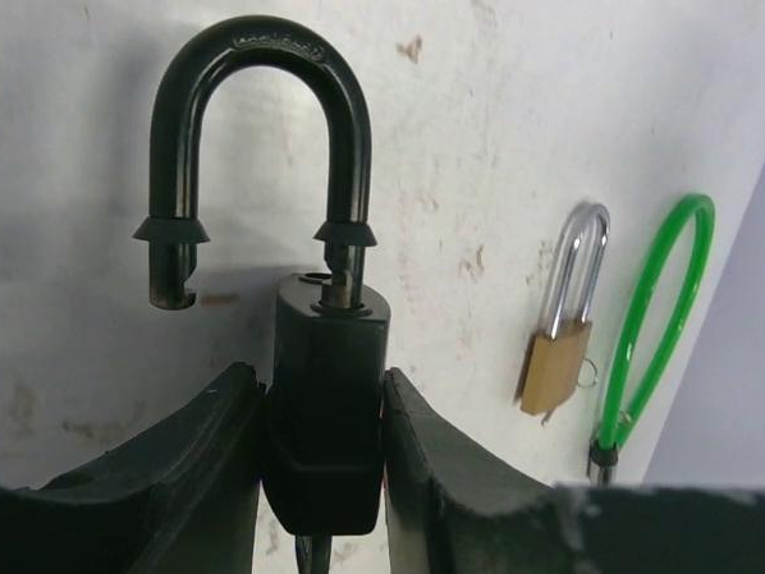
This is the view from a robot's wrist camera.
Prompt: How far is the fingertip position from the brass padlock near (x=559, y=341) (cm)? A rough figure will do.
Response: Distance is 19 cm.

